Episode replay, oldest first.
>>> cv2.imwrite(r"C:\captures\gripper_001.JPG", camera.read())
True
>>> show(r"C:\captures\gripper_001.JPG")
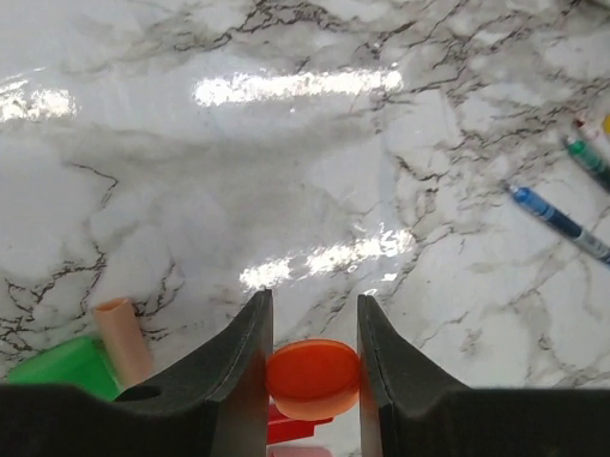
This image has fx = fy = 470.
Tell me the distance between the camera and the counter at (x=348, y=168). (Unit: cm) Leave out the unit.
20.3
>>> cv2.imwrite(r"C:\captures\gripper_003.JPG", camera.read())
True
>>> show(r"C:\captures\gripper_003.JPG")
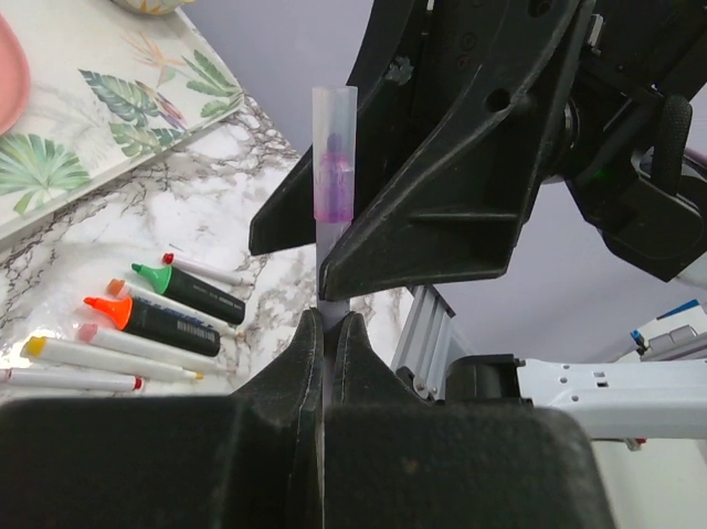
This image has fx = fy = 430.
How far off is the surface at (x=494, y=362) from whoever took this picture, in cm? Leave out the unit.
39.8
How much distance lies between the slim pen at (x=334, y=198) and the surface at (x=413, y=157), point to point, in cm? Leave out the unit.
2.9
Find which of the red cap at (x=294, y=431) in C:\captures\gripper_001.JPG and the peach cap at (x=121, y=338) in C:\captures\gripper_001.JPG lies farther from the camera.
red cap
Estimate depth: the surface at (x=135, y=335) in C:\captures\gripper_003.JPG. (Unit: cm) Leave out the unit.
29.5
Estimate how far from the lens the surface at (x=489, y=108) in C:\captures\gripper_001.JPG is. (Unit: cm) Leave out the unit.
23.1
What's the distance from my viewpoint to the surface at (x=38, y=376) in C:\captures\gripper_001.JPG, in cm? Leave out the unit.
15.5
